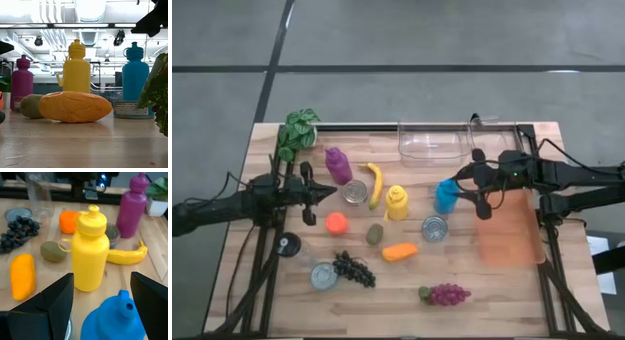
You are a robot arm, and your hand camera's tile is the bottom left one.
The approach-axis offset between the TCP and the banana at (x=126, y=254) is 11.1 inches.
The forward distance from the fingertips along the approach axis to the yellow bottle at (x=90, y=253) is 6.0 inches.
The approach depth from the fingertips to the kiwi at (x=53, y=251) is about 10.4 inches.
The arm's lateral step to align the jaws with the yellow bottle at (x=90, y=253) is 0.5 inches to the left.
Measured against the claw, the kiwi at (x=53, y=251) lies left.
